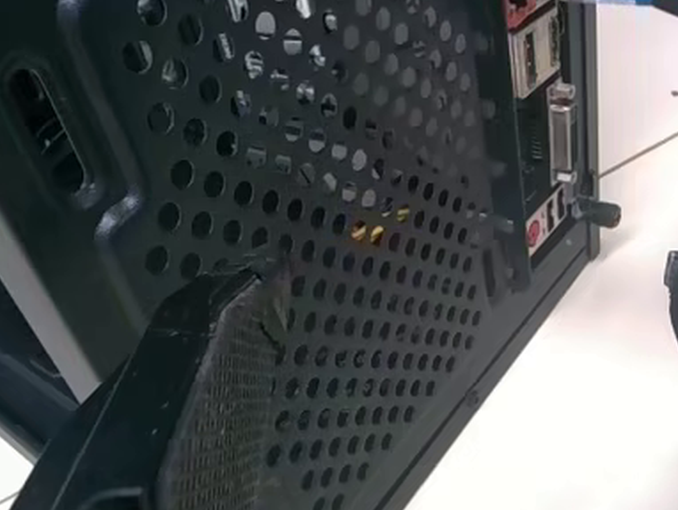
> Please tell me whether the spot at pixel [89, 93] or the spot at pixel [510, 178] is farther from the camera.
spot at pixel [510, 178]
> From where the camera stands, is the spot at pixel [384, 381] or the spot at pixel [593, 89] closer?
spot at pixel [384, 381]
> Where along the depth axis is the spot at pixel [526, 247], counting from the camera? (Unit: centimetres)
21.9
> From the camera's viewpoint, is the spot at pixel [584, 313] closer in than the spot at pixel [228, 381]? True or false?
False.
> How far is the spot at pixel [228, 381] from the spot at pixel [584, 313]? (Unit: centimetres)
19.8
